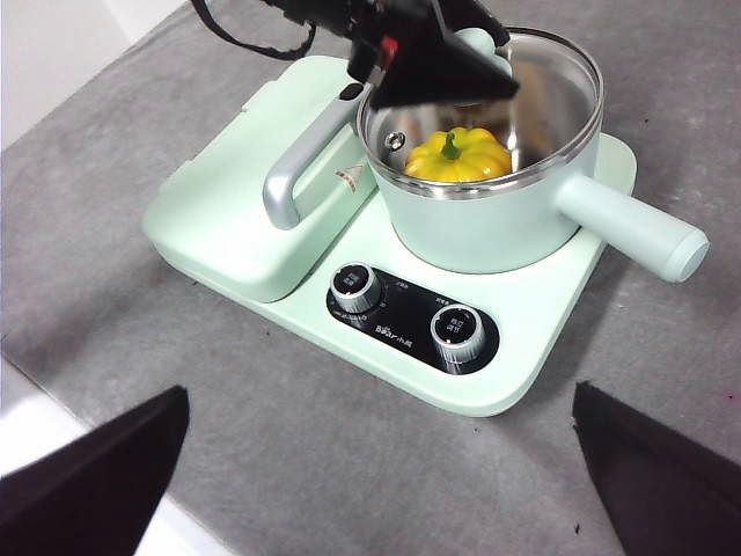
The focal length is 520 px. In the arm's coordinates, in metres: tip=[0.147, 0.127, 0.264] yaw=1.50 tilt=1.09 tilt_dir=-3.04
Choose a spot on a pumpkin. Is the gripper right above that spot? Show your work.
Pumpkin: at (460, 156)
Where the gripper would land: below the image
Offset right in the image: about 0.019 m
Offset up in the image: about 0.247 m
Image right, in the arm's axes = (cos(yaw), sin(yaw)) = (cos(1.50), sin(1.50)) = (0.071, 0.997)
Image up, in the arm's axes = (-sin(yaw), cos(yaw)) = (-0.997, 0.071)
Move = offset right * image right + offset up * image up = 0.019 * (0.071, 0.997) + 0.247 * (-0.997, 0.071) = (-0.245, 0.036) m
New position = tip + move = (0.147, 0.127) + (-0.245, 0.036) = (-0.098, 0.163) m
Distance to move = sqrt((-0.245)^2 + 0.036^2) = 0.248 m
Lined up (within 0.02 m)? 0.248 >= 0.02, so no
